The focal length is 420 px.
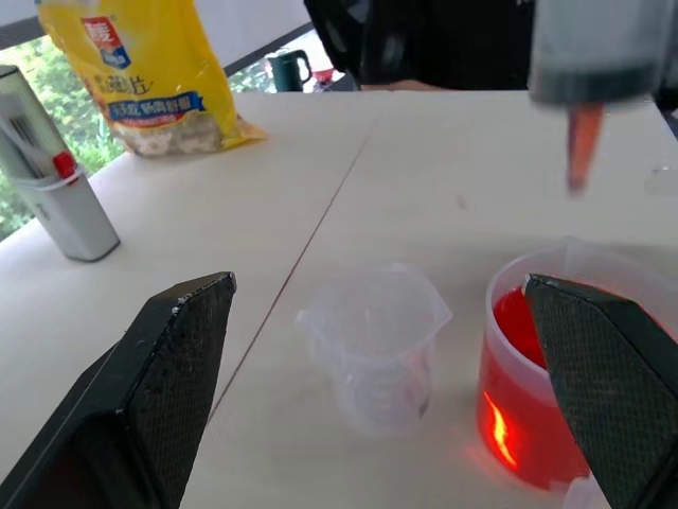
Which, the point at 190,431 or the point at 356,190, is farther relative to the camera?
the point at 356,190

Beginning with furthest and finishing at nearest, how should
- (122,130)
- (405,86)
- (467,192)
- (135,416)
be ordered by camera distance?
(405,86) → (122,130) → (467,192) → (135,416)

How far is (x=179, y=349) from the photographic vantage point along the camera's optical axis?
0.232ft

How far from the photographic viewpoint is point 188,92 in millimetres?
526

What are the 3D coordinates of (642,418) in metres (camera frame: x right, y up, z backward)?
(0.047, -0.024, -0.063)

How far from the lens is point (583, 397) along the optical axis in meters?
0.078

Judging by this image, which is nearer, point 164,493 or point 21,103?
point 164,493

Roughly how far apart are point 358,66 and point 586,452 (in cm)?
111.3

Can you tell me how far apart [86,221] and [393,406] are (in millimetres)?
347

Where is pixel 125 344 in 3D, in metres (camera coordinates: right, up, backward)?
(-0.034, -0.014, -0.066)

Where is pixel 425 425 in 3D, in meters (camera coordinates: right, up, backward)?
(0.056, -0.105, -0.262)

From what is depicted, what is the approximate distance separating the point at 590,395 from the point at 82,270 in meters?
0.460

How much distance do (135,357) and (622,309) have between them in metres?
0.082

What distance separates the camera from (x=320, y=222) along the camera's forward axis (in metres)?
0.438

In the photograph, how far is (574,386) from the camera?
0.080 meters

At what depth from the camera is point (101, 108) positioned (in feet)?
1.791

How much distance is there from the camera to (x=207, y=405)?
8.1cm

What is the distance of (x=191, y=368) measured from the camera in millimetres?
74

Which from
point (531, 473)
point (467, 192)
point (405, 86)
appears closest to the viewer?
point (531, 473)

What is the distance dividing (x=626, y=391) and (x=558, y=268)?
16.9 centimetres

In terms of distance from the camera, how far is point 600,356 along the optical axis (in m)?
0.073

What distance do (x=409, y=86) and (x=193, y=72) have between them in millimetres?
526

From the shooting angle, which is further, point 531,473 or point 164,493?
point 531,473
